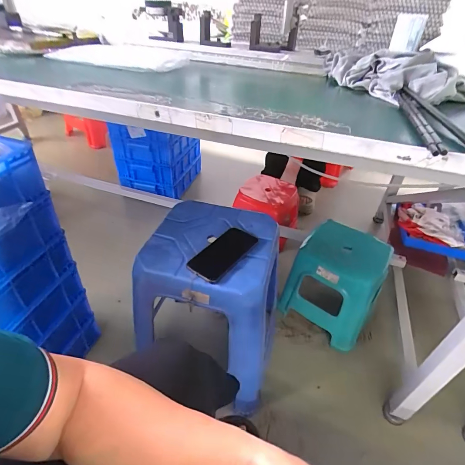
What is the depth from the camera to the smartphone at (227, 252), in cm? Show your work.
Edge pixels: (198, 275), (243, 230)
Physical size parallel to the image plane ~ 13.2 cm
Apparent size = sqrt((243 - 198)**2 + (275 - 230)**2) = 64 px
Focal length ~ 300 px
Distance = focal length * physical size / apparent size = 300 * 13.2 / 64 = 61.9 cm
